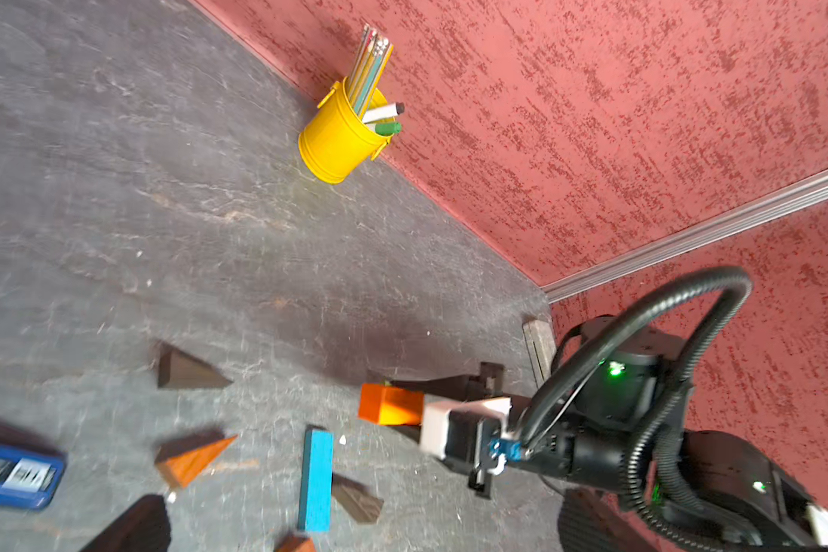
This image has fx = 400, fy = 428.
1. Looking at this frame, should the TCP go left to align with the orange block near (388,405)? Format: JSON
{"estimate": false}
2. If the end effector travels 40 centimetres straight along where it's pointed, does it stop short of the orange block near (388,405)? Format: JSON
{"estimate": false}
